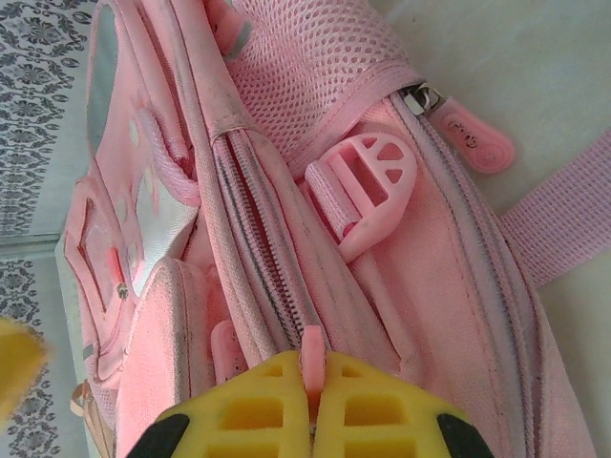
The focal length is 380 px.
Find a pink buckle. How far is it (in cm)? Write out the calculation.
Position in the image: (374, 166)
Endpoints: (324, 216), (414, 155)
Apparent size = sqrt((414 - 324)^2 + (216 - 155)^2) = 109 px
Physical size ≈ 3.2 cm
Distance from the camera = focal length * physical size / apparent size = 380 * 3.2 / 109 = 11.2 cm
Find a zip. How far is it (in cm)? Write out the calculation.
Position in the image: (487, 150)
Endpoints: (415, 84), (506, 167)
Apparent size = sqrt((506 - 415)^2 + (167 - 84)^2) = 123 px
Physical size ≈ 4.0 cm
Distance from the camera = focal length * physical size / apparent size = 380 * 4.0 / 123 = 12.4 cm
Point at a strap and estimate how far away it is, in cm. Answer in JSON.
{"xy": [558, 226], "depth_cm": 11.3}
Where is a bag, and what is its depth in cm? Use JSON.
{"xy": [272, 190], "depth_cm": 11.8}
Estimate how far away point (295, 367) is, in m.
0.082
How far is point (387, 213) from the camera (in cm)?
10.7
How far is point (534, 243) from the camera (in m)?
0.118
